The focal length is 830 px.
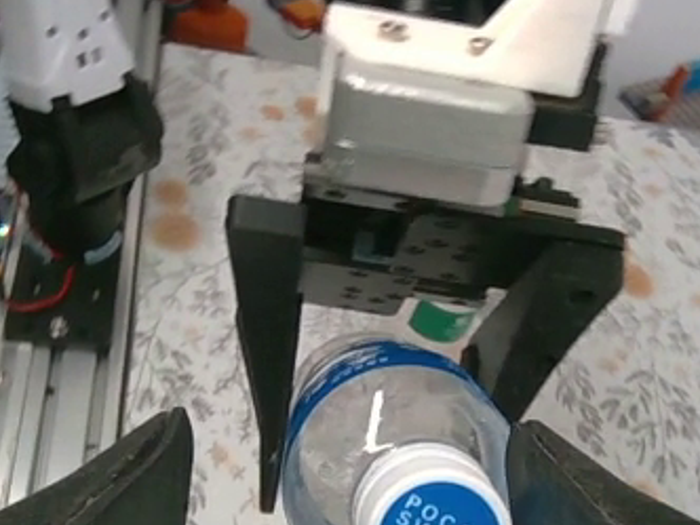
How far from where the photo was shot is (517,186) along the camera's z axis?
0.766 ft

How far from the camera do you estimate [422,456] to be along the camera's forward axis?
0.544ft

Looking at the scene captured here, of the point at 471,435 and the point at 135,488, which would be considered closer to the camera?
the point at 135,488

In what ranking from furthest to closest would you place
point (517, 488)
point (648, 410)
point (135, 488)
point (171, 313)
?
point (648, 410)
point (171, 313)
point (517, 488)
point (135, 488)

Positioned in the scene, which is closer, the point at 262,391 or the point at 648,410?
the point at 262,391

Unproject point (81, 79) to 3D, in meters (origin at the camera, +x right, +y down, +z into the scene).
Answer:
(-0.157, -0.106, 0.493)

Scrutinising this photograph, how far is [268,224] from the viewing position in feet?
0.728

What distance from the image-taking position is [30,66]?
48.0 centimetres

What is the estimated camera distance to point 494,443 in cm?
19.3

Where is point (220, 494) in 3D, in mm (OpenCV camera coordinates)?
(-84, 149, 524)

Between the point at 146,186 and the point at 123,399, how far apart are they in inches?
7.67

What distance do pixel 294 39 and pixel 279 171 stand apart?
21.8 cm

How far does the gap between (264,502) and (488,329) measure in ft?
0.324

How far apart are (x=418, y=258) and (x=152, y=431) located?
0.138 metres

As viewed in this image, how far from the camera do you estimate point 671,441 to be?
0.641 metres

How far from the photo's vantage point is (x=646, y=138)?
89.4 cm

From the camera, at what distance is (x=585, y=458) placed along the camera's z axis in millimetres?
120

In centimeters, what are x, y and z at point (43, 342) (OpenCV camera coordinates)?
(-20.7, 5.5, 55.9)

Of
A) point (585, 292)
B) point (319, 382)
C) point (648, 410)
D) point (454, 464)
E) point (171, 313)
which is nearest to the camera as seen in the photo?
point (454, 464)

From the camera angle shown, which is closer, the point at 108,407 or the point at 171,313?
the point at 108,407

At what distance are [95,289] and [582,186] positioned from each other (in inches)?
18.67

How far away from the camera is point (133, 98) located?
0.522m

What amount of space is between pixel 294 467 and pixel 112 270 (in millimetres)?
434
